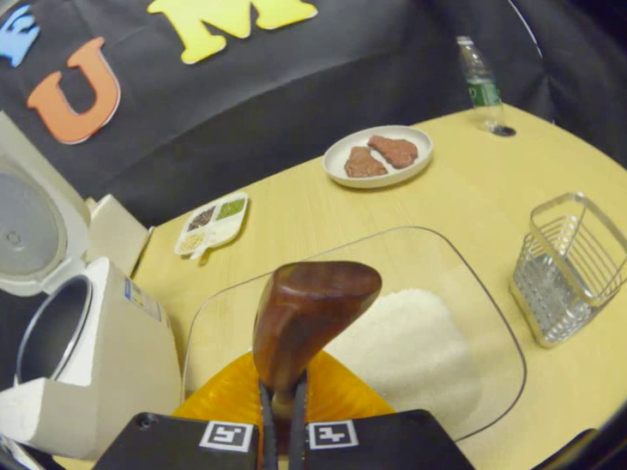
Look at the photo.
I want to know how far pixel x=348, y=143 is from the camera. It's roughly 0.552 metres from the lens.
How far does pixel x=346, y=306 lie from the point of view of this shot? It's roughly 0.074 metres from the lens.
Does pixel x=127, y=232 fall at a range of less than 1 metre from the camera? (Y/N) Y
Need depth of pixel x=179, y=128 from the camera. 0.588 metres or so.
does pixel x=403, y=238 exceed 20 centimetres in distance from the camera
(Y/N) Y
